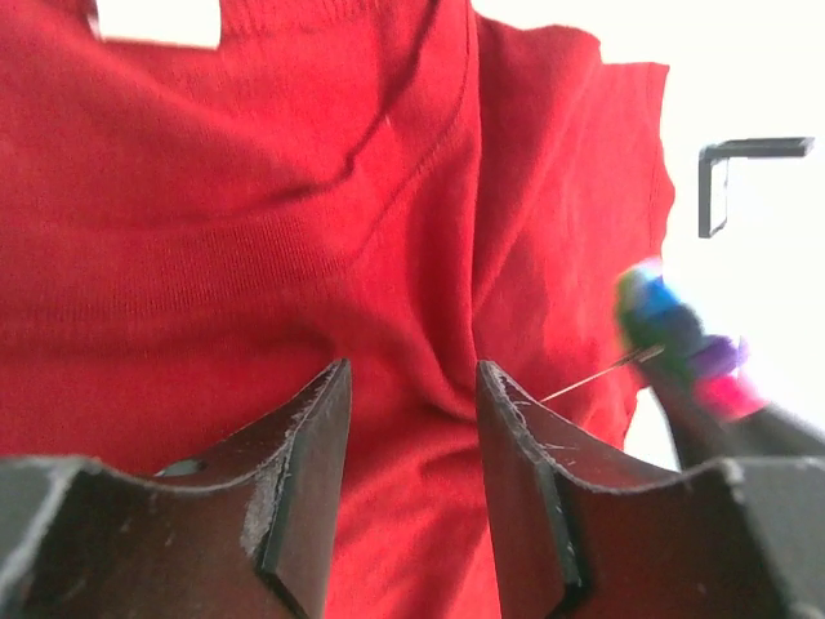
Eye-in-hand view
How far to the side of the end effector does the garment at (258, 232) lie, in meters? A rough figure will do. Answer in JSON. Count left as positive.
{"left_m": 0.04}

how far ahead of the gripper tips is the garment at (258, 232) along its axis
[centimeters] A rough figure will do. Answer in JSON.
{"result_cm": 1}

